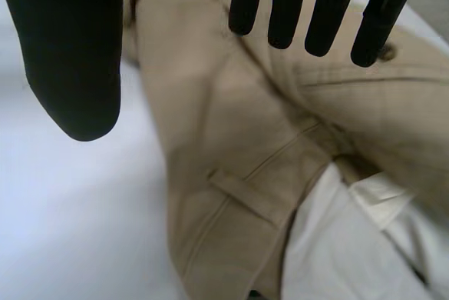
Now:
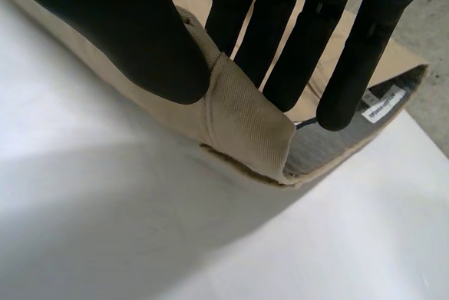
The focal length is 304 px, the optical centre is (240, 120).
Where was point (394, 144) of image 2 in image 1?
out of view
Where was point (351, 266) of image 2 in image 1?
out of view
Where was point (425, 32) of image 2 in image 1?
out of view
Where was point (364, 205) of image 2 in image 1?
out of view
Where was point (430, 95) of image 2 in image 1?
out of view
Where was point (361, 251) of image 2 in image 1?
out of view
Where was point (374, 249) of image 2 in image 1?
out of view
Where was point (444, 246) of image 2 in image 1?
out of view
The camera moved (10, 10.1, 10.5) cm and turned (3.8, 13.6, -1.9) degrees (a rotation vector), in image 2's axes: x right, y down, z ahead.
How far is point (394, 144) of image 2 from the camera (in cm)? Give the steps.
In image 1: out of view, so can't triangulate
Estimated depth ~ 40.5 cm
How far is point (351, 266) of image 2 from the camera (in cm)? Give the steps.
In image 1: out of view, so can't triangulate
Estimated depth ~ 20.3 cm
